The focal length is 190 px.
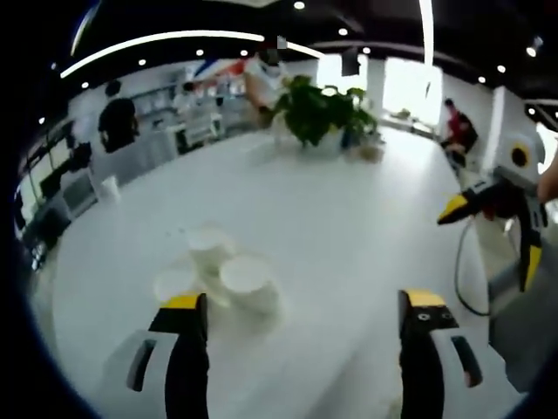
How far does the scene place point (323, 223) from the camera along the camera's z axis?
354mm

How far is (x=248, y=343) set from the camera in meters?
0.17

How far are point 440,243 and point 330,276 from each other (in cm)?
25.4

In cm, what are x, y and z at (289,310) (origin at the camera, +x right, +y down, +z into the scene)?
(-1.2, 12.0, 21.2)

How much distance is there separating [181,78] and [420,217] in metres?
5.05

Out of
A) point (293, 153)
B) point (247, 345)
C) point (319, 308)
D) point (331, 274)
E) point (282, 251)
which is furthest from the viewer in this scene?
point (293, 153)

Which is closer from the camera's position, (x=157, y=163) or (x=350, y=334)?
(x=350, y=334)

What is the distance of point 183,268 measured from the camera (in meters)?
0.16

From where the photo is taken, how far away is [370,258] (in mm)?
280

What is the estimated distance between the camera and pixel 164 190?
18.82 inches

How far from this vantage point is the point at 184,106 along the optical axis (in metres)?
2.64

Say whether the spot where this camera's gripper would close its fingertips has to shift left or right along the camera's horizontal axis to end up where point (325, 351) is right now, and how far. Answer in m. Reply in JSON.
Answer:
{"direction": "right", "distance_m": 0.033}

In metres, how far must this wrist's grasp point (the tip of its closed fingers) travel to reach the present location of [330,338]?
0.12

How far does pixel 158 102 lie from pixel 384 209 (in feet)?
15.70

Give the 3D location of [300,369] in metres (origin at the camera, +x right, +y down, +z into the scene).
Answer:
(0.002, 0.167, 0.149)

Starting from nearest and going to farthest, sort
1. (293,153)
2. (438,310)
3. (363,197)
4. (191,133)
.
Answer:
(438,310) < (363,197) < (293,153) < (191,133)

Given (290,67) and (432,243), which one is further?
(290,67)

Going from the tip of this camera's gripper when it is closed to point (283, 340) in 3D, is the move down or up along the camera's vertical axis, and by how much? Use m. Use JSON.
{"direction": "down", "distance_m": 0.093}

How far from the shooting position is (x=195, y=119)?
215.0cm

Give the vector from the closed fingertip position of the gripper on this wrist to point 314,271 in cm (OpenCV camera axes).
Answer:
(2.6, 3.3, 13.8)

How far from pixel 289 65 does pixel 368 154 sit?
571.9cm

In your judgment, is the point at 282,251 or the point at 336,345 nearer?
the point at 336,345

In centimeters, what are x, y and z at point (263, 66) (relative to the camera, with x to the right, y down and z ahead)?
(-26.0, -110.2, 104.2)

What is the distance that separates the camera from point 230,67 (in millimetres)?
3445

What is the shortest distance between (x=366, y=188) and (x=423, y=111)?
4.63m

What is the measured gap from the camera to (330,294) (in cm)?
23.1
